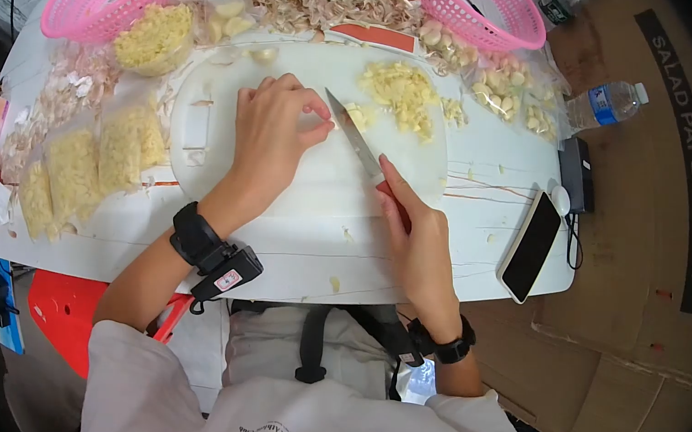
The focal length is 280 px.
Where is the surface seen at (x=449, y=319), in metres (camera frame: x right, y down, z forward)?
(0.103, 0.097, 0.245)

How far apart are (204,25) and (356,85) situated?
0.203 meters

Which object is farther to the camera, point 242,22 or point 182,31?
point 242,22

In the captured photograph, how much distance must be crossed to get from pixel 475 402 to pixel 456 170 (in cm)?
28.8

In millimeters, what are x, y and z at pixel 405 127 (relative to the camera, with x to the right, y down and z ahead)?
(70, -103, 311)

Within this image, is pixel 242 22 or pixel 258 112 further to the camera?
pixel 242 22

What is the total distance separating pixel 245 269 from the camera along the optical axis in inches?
9.45

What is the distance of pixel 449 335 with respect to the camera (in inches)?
9.72

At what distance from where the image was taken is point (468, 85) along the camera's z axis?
0.340 m

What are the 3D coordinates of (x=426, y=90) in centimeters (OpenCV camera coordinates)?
(10.4, -15.7, 31.8)

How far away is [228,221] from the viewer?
0.217m

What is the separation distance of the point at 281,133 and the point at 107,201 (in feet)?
0.730

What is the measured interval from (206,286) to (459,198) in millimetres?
303

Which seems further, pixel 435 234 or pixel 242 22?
pixel 242 22

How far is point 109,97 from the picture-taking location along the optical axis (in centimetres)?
23.2

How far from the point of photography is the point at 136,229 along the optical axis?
246 mm

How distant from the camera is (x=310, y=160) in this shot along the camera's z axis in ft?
0.948

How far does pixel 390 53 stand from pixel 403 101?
0.078 m

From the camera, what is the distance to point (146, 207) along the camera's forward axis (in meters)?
0.250

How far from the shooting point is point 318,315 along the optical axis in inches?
14.17

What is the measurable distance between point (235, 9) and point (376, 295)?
377 millimetres
